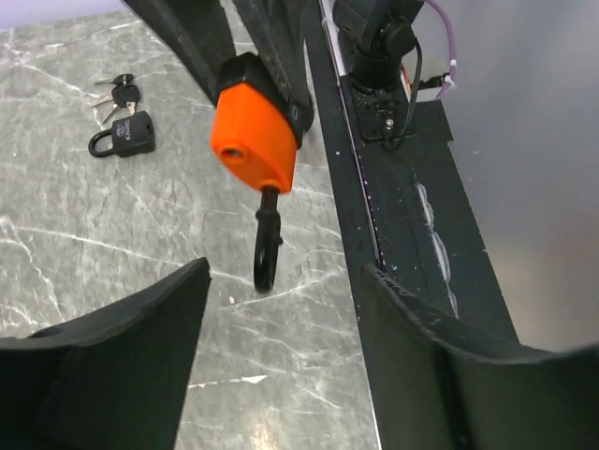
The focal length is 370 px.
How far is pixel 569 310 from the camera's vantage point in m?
0.377

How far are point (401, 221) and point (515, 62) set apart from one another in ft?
0.972

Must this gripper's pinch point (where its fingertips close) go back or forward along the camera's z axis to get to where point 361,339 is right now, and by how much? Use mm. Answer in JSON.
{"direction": "forward", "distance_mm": 235}

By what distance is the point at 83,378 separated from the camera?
65 millimetres

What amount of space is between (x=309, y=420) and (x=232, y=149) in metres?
0.316

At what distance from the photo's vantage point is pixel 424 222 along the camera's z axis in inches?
16.75

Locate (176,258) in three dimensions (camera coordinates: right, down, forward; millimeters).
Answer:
(-145, 37, 435)

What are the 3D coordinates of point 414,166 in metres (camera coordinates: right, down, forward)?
(0.143, -0.075, 0.453)

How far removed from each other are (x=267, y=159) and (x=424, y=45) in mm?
497

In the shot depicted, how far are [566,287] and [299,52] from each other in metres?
0.391

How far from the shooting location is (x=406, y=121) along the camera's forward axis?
1.515 ft

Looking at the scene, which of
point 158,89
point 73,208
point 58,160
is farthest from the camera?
point 158,89

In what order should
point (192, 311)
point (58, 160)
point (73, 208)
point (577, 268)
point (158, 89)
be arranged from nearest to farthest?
point (192, 311) → point (577, 268) → point (73, 208) → point (58, 160) → point (158, 89)

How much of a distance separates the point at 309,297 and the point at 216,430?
0.162 m

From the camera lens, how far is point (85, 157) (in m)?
0.500

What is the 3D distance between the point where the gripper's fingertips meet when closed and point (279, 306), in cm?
26.5

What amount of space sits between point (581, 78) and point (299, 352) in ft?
1.686

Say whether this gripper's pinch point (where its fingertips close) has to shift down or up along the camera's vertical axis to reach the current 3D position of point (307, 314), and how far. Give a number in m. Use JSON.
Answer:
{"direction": "down", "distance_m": 0.077}

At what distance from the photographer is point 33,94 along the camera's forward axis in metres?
0.552

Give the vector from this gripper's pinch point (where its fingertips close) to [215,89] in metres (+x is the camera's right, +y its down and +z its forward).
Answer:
(-0.029, -0.075, 0.003)

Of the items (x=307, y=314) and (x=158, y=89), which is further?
(x=158, y=89)

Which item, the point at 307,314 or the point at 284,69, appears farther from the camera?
the point at 307,314

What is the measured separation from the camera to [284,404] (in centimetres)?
36.7

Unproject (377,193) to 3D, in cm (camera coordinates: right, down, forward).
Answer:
(9.6, -4.1, 44.5)

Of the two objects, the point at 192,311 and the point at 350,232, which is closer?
the point at 192,311

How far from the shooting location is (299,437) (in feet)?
1.166

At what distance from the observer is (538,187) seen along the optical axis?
0.431 m
